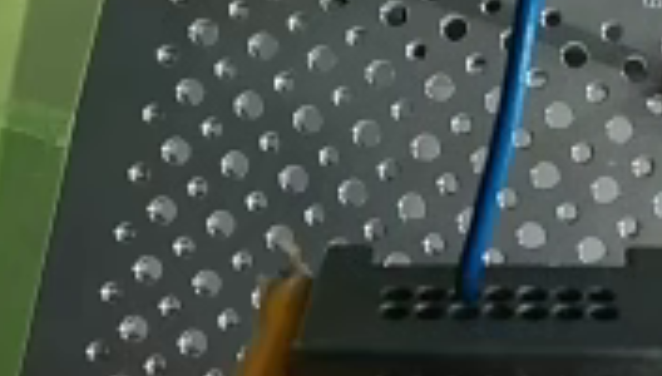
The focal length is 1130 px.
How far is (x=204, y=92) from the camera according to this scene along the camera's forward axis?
38.0cm

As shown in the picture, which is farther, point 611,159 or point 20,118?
point 20,118

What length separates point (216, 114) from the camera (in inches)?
14.91

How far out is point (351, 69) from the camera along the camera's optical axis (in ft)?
1.213

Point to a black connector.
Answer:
[498, 329]

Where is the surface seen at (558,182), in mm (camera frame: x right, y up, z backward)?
(72, 2, -356)

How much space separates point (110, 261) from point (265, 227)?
5.2cm

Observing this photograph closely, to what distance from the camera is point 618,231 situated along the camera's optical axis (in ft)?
1.164

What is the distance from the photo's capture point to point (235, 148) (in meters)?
0.378

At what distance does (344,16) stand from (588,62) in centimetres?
8.1

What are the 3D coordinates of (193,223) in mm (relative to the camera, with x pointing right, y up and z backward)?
(-44, -12, -381)

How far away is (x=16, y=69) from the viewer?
391mm

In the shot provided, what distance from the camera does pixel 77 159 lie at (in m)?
0.388

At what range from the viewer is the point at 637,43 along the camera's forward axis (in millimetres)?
352

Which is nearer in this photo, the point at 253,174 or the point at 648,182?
the point at 648,182

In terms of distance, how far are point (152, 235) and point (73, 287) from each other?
32 mm

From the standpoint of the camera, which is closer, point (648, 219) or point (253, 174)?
point (648, 219)

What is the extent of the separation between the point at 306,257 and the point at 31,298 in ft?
0.303
